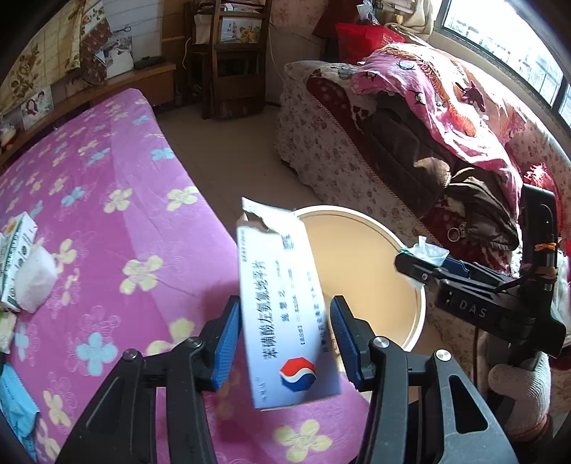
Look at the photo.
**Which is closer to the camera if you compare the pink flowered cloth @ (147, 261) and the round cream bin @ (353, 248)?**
the pink flowered cloth

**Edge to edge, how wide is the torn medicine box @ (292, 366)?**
4.3 centimetres

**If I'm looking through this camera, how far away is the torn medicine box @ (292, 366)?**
9.2 centimetres

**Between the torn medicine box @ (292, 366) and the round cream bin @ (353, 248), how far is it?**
32.9 centimetres

